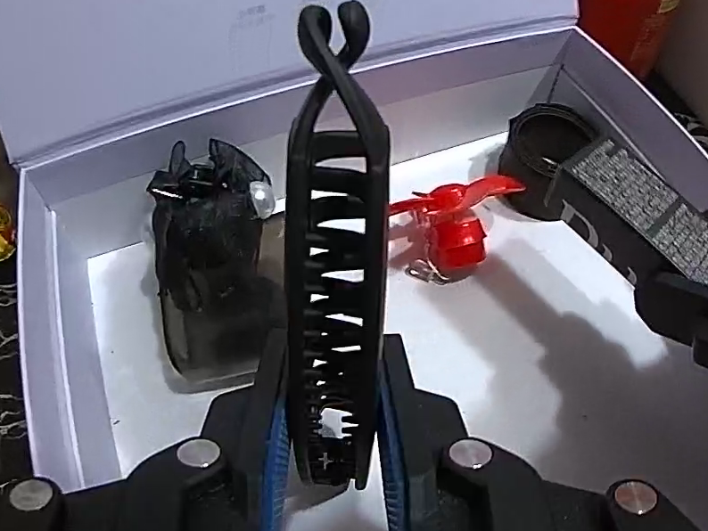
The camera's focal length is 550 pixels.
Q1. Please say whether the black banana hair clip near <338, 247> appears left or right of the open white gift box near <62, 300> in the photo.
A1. right

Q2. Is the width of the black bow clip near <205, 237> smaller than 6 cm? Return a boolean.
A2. true

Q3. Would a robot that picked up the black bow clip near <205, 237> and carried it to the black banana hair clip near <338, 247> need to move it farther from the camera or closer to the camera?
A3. closer

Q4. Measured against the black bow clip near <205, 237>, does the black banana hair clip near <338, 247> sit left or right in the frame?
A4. right

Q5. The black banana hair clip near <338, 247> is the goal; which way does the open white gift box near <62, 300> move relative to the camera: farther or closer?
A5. closer

